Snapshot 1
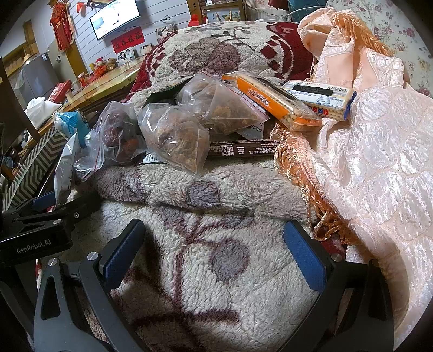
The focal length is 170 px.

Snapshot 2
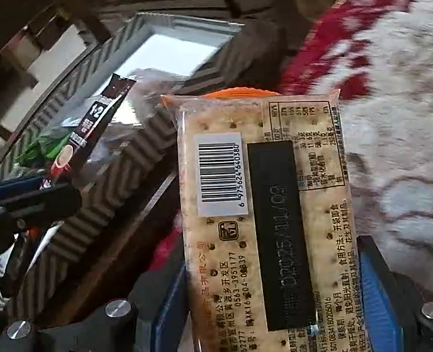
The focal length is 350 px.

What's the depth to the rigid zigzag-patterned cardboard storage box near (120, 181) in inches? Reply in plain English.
It's 10.9 in away.

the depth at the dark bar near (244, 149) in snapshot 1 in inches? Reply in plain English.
5.3 in or so.

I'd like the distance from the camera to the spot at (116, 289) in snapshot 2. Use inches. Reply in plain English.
The spot at (116, 289) in snapshot 2 sits about 10.7 in away.

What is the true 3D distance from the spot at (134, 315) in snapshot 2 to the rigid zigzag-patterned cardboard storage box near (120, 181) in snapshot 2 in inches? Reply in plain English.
My estimate is 8.1 in.

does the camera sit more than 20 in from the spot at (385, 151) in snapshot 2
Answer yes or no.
No.

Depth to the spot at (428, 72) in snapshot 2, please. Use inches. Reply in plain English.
Roughly 8.7 in from the viewpoint.

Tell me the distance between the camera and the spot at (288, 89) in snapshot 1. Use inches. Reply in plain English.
7.5 in or so.

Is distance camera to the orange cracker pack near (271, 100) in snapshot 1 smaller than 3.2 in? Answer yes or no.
No.

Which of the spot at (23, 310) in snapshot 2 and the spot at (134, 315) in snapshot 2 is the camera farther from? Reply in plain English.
the spot at (23, 310) in snapshot 2

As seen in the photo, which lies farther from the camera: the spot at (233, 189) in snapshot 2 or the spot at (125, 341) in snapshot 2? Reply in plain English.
It would be the spot at (233, 189) in snapshot 2.

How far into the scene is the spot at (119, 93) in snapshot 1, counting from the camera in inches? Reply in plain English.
Around 17.8 in.

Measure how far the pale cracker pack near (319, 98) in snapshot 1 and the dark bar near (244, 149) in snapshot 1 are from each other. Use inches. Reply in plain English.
Around 4.9 in.

